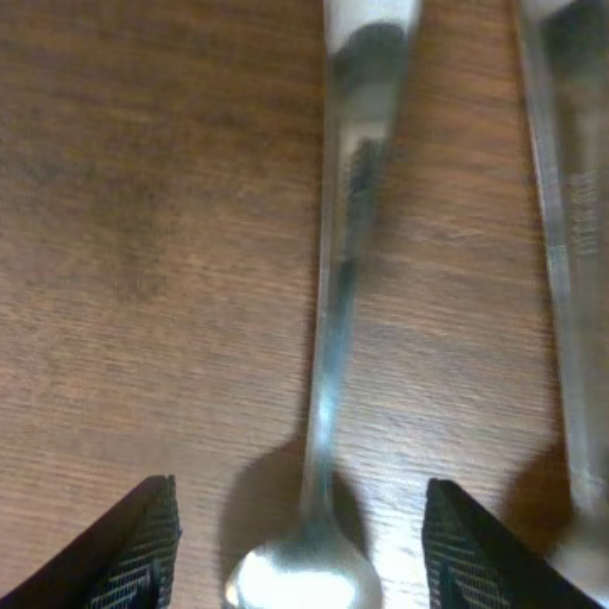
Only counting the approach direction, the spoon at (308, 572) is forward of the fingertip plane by 0.020 m.
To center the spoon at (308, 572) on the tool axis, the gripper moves 0.003 m right and 0.041 m down.
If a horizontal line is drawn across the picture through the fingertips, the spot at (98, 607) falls below it.
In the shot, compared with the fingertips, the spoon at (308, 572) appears lower.
